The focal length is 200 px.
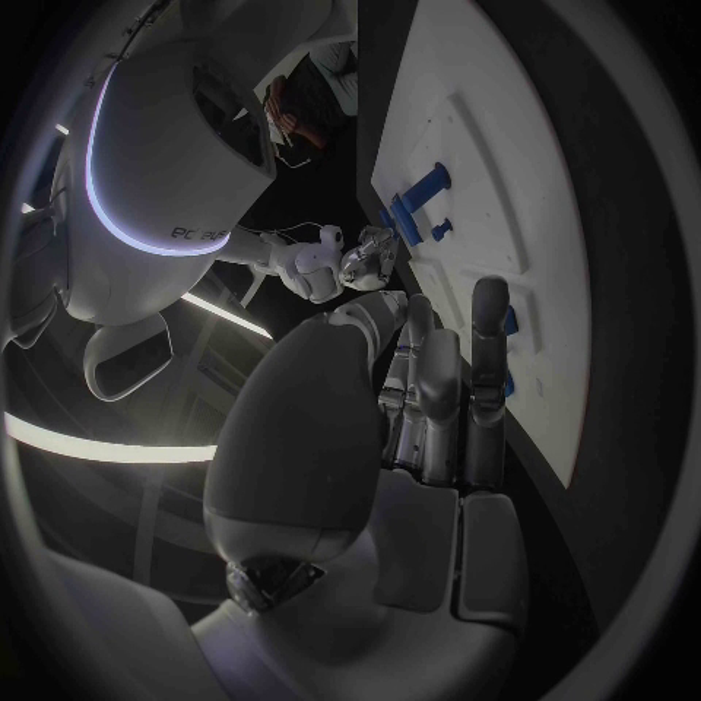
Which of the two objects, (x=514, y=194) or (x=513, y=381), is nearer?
(x=514, y=194)

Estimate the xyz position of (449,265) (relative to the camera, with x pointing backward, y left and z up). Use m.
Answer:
(-0.227, -0.121, 0.088)

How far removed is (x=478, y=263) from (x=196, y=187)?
26.8cm

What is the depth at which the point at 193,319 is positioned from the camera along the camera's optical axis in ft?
7.390

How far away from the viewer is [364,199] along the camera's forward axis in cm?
51.4

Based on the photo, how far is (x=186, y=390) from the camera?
1.889 m

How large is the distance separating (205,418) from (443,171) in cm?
277.4

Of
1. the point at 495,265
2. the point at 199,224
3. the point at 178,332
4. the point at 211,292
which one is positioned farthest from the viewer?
the point at 211,292

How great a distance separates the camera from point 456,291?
0.829ft

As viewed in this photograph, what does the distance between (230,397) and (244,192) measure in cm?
284.9

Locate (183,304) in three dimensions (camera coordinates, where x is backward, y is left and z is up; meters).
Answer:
(-2.123, 2.319, 0.519)

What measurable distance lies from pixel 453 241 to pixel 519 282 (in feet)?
0.263

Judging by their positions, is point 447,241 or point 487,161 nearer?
point 487,161

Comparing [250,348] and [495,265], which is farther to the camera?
[250,348]

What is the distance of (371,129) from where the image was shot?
0.198 meters

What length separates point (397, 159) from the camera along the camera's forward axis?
0.616 feet

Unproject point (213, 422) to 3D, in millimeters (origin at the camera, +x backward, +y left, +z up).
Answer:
(-2089, 1738, -711)

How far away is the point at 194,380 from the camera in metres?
2.063

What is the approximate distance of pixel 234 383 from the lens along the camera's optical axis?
2706 mm

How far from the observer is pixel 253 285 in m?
1.363

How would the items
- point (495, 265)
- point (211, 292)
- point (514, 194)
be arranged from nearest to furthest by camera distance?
point (514, 194), point (495, 265), point (211, 292)

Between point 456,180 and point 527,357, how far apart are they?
0.144 metres

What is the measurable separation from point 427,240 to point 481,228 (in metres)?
0.143
